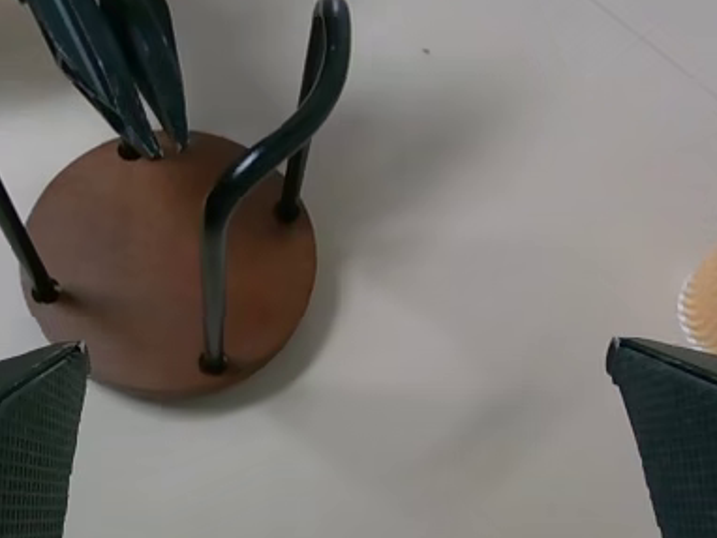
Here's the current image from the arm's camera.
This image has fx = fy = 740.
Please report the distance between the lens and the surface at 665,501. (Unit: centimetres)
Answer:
about 9.3 centimetres
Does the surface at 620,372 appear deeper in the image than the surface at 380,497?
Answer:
no
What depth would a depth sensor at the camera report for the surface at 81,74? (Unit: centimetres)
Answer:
about 20.0 centimetres
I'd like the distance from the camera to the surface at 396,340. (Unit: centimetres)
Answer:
about 27.7 centimetres
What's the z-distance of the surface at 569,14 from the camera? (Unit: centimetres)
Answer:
about 37.2 centimetres
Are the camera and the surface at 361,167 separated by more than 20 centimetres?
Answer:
yes
